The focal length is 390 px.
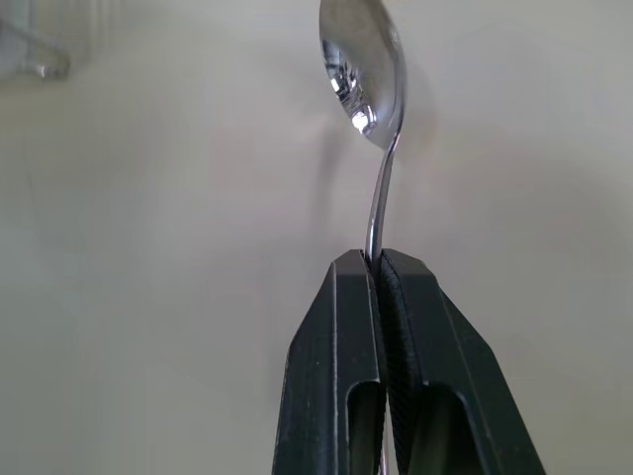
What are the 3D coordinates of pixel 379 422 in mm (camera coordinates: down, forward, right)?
(29, 60, 11)

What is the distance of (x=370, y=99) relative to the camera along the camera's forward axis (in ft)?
0.37

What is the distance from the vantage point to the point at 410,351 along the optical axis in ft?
0.20

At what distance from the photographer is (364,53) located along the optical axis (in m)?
0.11

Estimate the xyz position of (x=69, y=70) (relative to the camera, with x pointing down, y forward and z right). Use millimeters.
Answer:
(-69, 158, -99)

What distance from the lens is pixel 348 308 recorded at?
69mm

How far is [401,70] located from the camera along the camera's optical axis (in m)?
0.11

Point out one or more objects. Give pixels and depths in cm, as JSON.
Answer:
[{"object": "metal spoon", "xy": [365, 73], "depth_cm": 11.1}]

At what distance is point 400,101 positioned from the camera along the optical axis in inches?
4.36

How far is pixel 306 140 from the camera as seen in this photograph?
146mm

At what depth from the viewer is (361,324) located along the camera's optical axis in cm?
6.5
